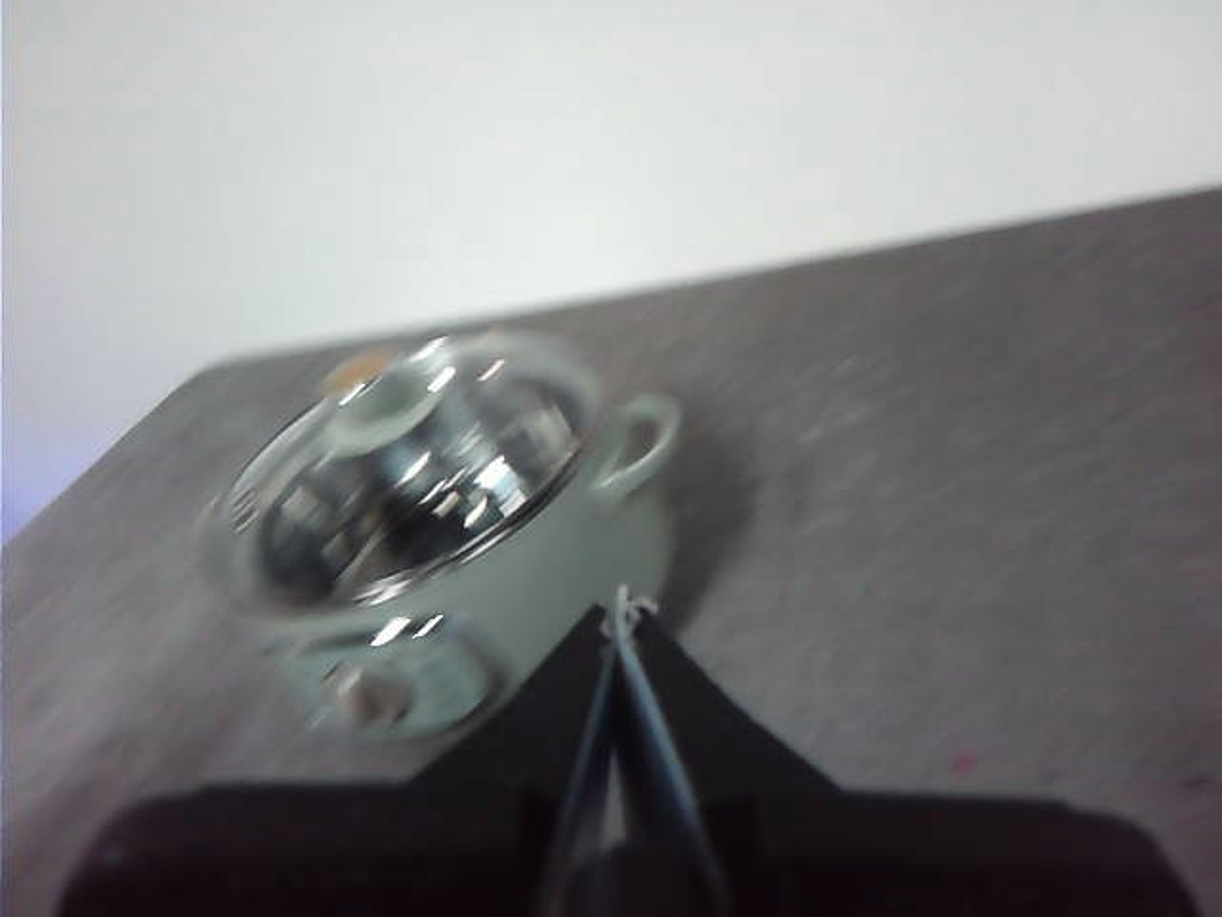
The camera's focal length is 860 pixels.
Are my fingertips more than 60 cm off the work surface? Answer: No
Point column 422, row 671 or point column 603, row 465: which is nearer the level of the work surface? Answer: Point column 422, row 671
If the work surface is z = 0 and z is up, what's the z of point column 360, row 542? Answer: ~7.0 cm
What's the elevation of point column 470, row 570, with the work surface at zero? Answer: ~12.7 cm
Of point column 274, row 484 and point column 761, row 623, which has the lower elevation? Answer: Point column 761, row 623
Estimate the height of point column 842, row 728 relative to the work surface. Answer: ~0.0 cm
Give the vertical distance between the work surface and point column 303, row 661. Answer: ~10.6 cm
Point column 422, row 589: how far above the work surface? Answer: ~13.0 cm
